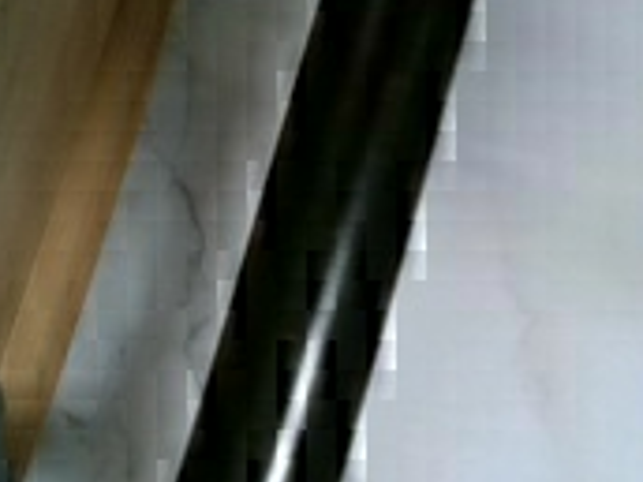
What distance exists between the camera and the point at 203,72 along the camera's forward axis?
0.803 feet

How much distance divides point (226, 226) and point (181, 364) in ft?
0.098

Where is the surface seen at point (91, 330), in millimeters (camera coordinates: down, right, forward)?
(18, -47, 239)

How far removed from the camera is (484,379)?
0.243 m

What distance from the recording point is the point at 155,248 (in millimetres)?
241

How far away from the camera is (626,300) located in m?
0.245

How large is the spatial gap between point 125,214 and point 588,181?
9.9 centimetres

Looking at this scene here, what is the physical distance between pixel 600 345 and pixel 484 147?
0.049 meters

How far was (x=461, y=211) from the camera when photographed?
0.245m

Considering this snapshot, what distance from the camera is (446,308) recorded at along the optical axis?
24.3cm

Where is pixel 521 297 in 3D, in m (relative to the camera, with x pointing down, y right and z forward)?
(0.012, 0.043, 0.244)

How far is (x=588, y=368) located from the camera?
24.4cm

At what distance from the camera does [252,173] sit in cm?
24.4

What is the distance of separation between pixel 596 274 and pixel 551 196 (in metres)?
0.019

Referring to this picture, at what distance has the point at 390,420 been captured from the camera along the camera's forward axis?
24.1 cm

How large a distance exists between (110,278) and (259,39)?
0.195ft

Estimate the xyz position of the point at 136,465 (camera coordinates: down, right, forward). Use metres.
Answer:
(0.045, -0.037, 0.237)
